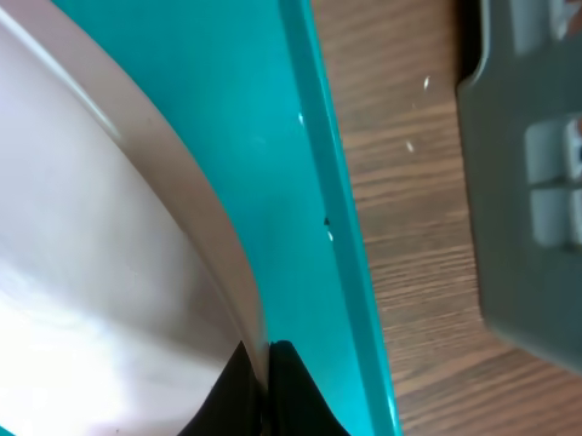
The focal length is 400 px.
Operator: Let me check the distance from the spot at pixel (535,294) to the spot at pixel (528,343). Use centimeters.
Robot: ~3.4 centimeters
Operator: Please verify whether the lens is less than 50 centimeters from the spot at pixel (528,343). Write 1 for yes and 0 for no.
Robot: 1
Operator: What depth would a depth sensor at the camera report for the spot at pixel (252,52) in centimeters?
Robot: ~24.2 centimeters
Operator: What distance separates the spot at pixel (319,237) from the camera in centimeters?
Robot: ~25.3 centimeters
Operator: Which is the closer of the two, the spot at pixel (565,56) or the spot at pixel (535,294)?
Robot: the spot at pixel (565,56)
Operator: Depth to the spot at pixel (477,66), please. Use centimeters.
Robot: ~25.4 centimeters
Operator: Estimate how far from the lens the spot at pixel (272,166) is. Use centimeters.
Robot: ~24.7 centimeters
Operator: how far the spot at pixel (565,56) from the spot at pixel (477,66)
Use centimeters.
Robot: ~8.3 centimeters
